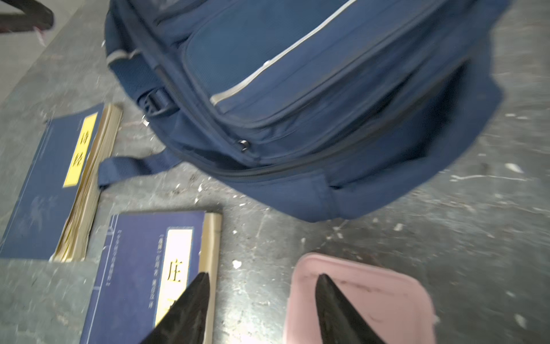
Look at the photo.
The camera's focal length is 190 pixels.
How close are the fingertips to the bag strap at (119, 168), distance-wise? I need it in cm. About 19 centimeters straight-line.
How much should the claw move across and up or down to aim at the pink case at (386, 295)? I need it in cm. 10 centimeters to the right and 6 centimeters down.
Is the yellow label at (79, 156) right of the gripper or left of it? Left for the yellow label at (79, 156).
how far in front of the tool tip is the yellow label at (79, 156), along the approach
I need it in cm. I'd say 17 centimeters.
